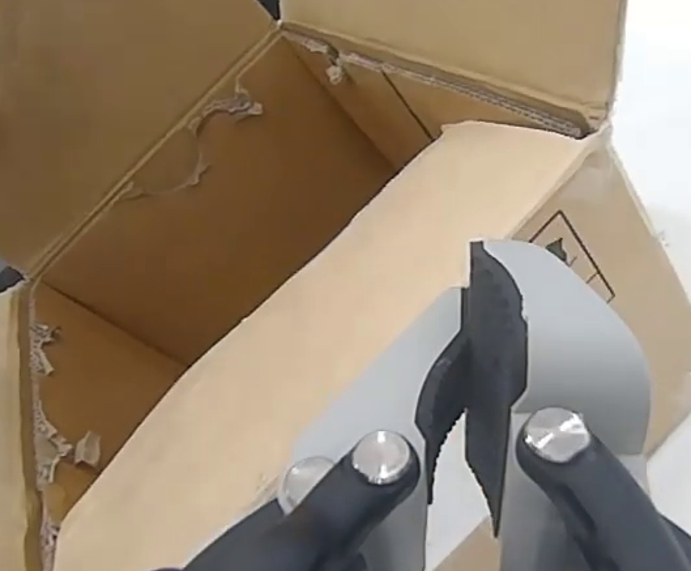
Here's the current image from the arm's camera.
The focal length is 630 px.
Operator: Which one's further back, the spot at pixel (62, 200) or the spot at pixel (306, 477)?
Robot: spot at pixel (62, 200)
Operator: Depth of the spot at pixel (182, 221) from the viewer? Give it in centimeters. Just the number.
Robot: 45.1
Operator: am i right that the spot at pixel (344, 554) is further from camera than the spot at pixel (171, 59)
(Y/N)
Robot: N
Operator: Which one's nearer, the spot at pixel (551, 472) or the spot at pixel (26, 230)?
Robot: spot at pixel (551, 472)
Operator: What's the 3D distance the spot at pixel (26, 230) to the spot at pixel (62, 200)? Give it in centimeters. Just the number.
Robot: 2.8
